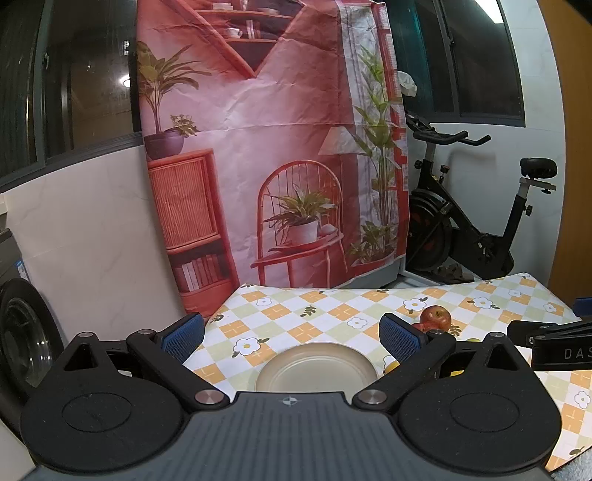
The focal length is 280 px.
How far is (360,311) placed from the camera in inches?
24.04

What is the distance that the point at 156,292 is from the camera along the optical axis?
3.629ft

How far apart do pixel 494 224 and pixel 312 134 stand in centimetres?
119.3

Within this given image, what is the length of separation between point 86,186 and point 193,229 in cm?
53.2

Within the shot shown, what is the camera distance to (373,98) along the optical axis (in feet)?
3.714

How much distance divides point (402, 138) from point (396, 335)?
1.439 metres

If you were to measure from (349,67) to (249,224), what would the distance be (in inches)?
32.57

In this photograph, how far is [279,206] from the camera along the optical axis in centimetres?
101.5

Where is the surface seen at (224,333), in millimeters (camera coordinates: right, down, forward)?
(-145, 183, 580)

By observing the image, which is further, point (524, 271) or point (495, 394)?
point (524, 271)

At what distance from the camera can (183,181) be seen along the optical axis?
79.5cm

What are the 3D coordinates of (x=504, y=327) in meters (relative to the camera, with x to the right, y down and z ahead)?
(0.461, 0.165, 0.443)

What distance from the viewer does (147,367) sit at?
2.94 inches

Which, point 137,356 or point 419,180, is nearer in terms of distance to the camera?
point 137,356

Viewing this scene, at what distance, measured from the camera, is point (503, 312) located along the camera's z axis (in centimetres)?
48.8

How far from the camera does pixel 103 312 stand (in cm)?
99.8

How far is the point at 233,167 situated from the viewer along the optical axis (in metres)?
0.879

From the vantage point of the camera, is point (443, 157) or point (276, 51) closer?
point (276, 51)

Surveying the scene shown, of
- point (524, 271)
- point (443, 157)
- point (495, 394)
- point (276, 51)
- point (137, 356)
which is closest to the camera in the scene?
point (495, 394)

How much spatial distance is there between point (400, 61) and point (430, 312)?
200.3 cm

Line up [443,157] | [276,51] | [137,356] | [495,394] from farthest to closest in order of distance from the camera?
[443,157]
[276,51]
[137,356]
[495,394]

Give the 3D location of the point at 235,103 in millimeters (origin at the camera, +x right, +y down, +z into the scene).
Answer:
(-181, -488, 818)

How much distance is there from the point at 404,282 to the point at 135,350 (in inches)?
64.91
